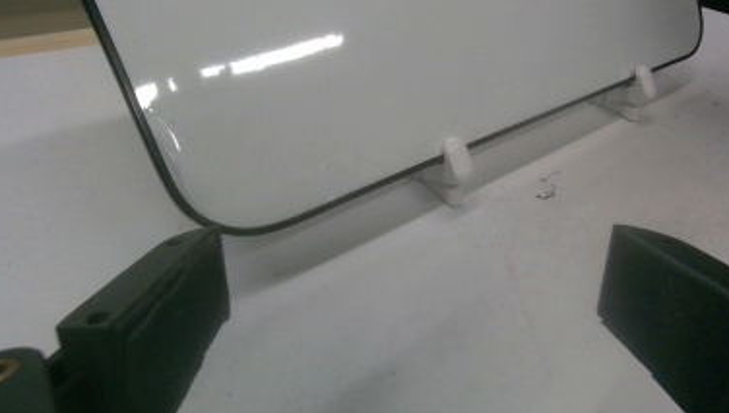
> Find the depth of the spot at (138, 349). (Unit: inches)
Measured from the camera, the spot at (138, 349) is 2.4 inches away.
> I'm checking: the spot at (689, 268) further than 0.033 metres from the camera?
Yes
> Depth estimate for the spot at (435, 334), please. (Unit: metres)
In this image, the depth of the spot at (435, 334) is roughly 0.167 metres.
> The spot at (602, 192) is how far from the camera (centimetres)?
The range from the camera to the spot at (602, 192) is 23.3 centimetres.
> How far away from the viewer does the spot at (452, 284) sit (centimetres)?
The spot at (452, 284) lies at roughly 18.5 centimetres from the camera.
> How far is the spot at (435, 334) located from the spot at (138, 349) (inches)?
Straight-line distance, the spot at (435, 334) to the spot at (138, 349): 5.0 inches.
